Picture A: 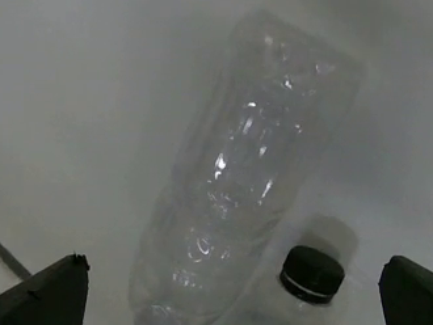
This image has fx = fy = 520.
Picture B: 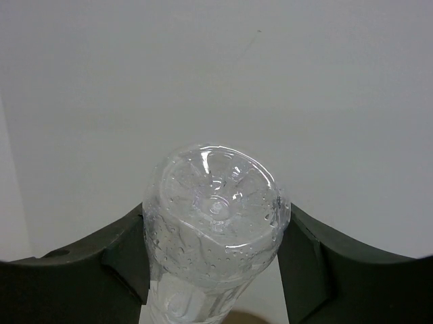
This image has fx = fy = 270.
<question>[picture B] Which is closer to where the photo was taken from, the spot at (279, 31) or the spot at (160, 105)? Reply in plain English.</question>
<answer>The spot at (279, 31), I think.</answer>
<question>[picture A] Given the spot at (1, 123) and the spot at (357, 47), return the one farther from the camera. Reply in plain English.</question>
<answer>That would be the spot at (1, 123).</answer>
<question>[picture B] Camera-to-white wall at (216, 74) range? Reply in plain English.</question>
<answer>The camera is 40.9 centimetres from the white wall at (216, 74).</answer>
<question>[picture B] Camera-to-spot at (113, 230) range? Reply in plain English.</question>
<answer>Its depth is about 9.5 centimetres.</answer>
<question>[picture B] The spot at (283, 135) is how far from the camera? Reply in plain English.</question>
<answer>About 38.9 centimetres.</answer>
